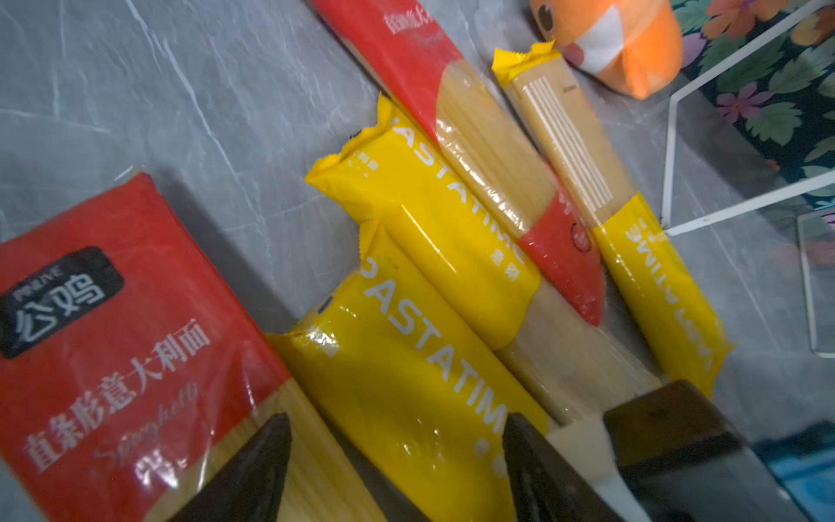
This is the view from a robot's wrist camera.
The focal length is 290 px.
<question>I need the 3D location of the orange plush whale in the camera's coordinate frame (x right, y down, z forward). What is it in centimeters?</question>
<answer>19.7, -19.0, 26.3</answer>
